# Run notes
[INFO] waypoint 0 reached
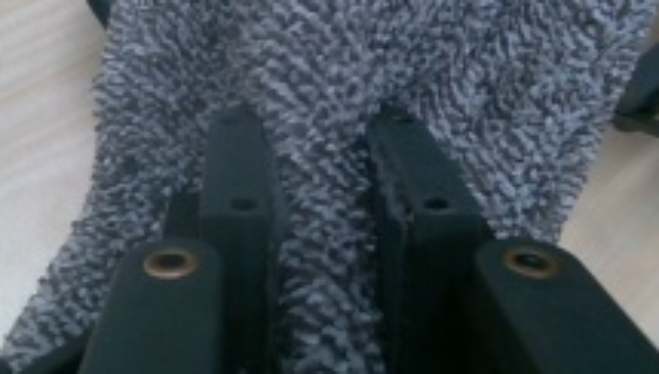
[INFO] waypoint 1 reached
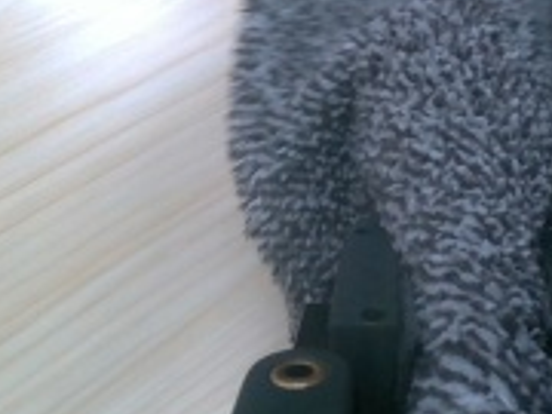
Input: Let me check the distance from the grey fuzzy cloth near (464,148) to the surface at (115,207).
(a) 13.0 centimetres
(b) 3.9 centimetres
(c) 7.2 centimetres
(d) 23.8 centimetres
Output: (a)
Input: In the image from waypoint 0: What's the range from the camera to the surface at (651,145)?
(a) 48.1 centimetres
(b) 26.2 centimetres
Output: (b)
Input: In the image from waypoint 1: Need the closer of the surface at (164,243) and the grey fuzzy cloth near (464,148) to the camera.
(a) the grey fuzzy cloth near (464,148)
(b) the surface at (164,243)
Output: (a)
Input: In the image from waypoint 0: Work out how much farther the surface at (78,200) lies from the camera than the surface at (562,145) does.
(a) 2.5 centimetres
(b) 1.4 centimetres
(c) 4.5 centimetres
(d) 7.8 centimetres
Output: (d)
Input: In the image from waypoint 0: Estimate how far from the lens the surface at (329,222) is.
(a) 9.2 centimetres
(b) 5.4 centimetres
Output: (a)
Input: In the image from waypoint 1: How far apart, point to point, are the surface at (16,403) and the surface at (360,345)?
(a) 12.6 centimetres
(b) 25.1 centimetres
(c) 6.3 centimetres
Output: (a)
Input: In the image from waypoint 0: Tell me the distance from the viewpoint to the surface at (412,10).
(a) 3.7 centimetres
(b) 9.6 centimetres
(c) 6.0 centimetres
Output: (b)
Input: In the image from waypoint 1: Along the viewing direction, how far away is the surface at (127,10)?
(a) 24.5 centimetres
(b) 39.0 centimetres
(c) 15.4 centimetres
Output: (a)
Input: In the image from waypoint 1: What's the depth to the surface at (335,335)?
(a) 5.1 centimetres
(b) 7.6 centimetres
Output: (b)
